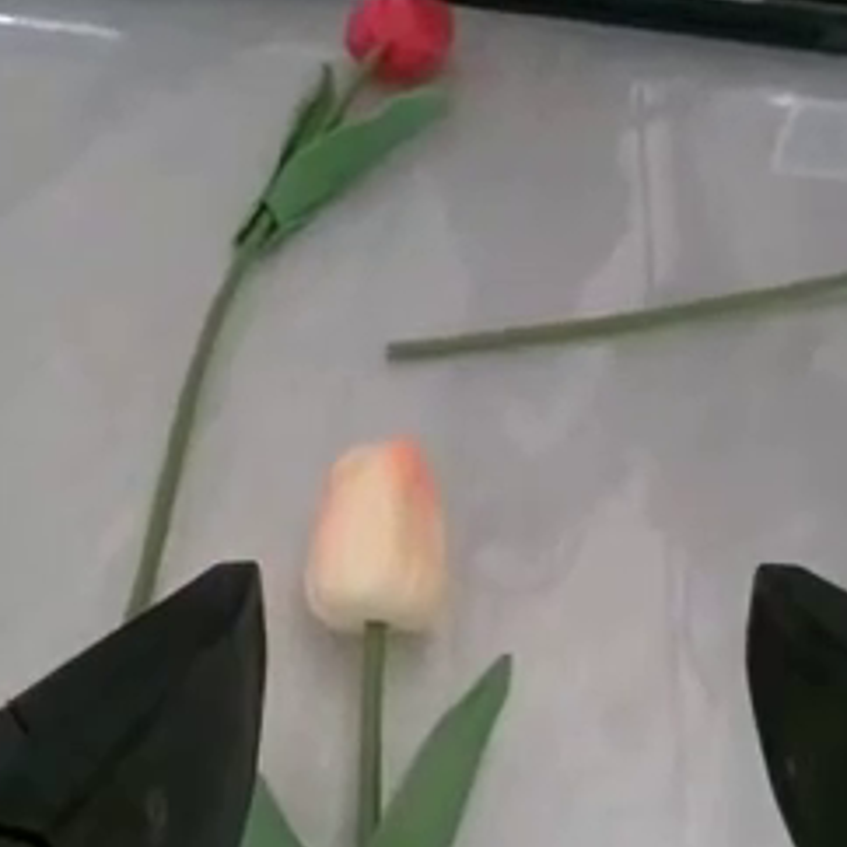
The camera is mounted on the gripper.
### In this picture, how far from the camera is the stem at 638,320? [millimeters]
around 344 millimetres

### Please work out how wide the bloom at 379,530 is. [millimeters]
around 29 millimetres

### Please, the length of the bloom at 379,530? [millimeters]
around 41 millimetres

